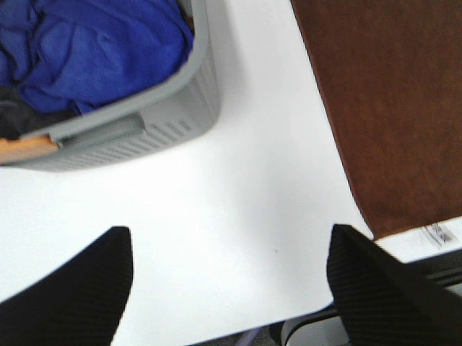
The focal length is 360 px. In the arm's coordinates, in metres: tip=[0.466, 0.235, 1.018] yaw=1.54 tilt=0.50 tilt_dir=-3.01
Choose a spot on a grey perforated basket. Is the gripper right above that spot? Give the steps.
Grey perforated basket: pixel (156, 119)
Where the gripper would land: (246, 218)
Error right in the picture: about -0.069 m
Error up in the picture: about 0.081 m
Picture right, in the arm's axes = (cos(yaw), sin(yaw)) = (cos(1.54), sin(1.54)) = (0.031, 1.000)
Picture up, in the arm's axes = (-sin(yaw), cos(yaw)) = (-1.000, 0.031)
Move = error right * picture right + error up * picture up = -0.069 * (0.031, 1.000) + 0.081 * (-1.000, 0.031) = (-0.083, -0.066) m
New position = tip + move = (0.466, 0.235) + (-0.083, -0.066) = (0.383, 0.169) m
Distance to move = sqrt((-0.083)^2 + (-0.066)^2) = 0.106 m
Lined up (within 0.02 m)? 0.106 >= 0.02, so no
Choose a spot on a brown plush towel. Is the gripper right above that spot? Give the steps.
Brown plush towel: pixel (385, 57)
Where the gripper would land: (246, 218)
Error right in the picture: about 0.162 m
Error up in the picture: about 0.190 m
Picture right, in the arm's axes = (cos(yaw), sin(yaw)) = (cos(1.54), sin(1.54)) = (0.031, 1.000)
Picture up, in the arm's axes = (-sin(yaw), cos(yaw)) = (-1.000, 0.031)
Move = error right * picture right + error up * picture up = 0.162 * (0.031, 1.000) + 0.190 * (-1.000, 0.031) = (-0.185, 0.168) m
New position = tip + move = (0.466, 0.235) + (-0.185, 0.168) = (0.281, 0.403) m
Distance to move = sqrt((-0.185)^2 + 0.168^2) = 0.250 m
Lined up (within 0.02 m)? 0.250 >= 0.02, so no
